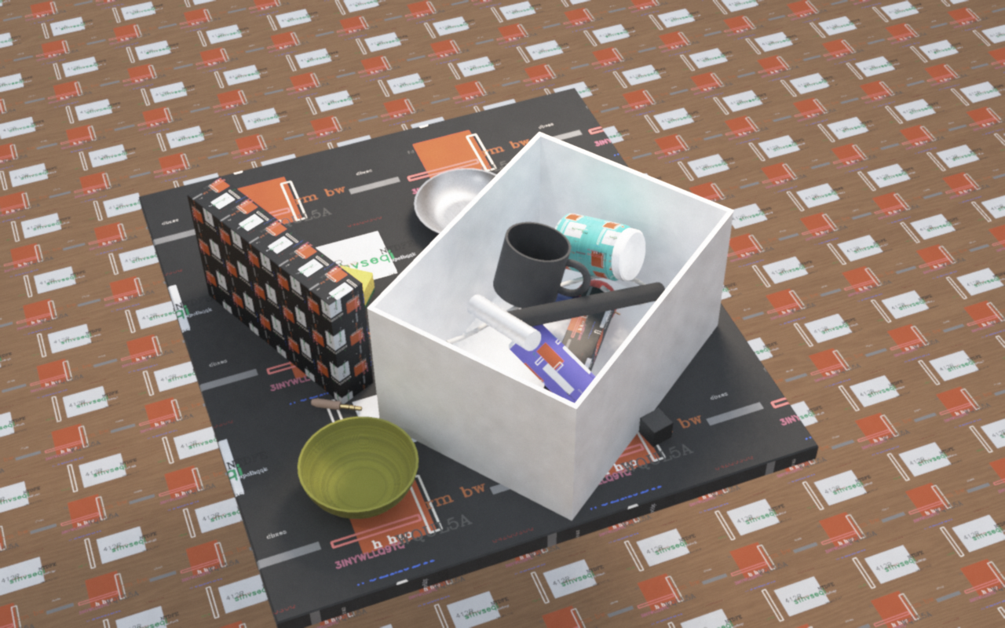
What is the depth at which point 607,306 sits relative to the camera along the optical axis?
192.4 cm

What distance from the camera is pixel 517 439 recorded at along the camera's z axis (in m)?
1.82

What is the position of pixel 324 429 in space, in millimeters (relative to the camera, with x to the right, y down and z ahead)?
(-229, 149, 1906)

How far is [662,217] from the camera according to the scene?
2.02 m

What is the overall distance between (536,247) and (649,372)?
0.22 meters

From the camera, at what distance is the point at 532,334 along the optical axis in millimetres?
1781

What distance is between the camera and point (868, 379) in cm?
317.5

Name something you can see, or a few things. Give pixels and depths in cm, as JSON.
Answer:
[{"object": "plug", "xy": [334, 404], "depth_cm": 199.1}, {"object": "jar", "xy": [604, 246], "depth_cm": 195.1}]

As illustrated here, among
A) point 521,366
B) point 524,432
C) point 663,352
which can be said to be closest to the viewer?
point 524,432

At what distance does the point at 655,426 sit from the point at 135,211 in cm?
199.7

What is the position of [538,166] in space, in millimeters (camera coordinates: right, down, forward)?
(50, -208, 2083)

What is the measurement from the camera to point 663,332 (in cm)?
188.5

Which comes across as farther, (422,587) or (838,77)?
(838,77)

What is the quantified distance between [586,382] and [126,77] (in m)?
2.45

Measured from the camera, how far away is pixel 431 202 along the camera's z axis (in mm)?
2263

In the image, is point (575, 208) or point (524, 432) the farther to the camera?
point (575, 208)

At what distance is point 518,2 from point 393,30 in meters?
0.36

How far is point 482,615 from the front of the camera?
278.3 cm
